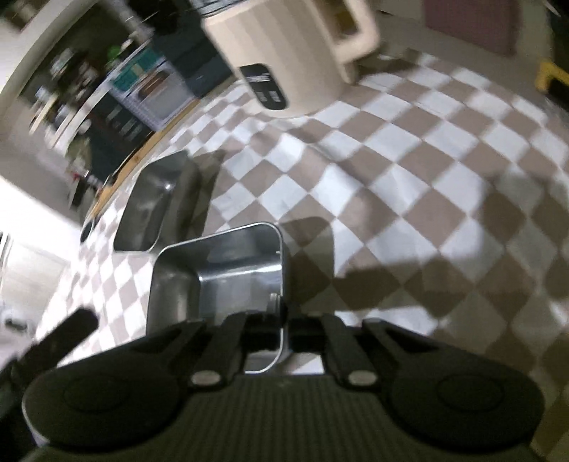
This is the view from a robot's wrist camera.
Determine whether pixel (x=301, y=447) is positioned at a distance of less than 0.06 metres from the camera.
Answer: Yes.
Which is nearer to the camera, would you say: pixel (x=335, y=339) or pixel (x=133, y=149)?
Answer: Pixel (x=335, y=339).
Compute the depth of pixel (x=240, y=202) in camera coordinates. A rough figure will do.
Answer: 0.25 metres.
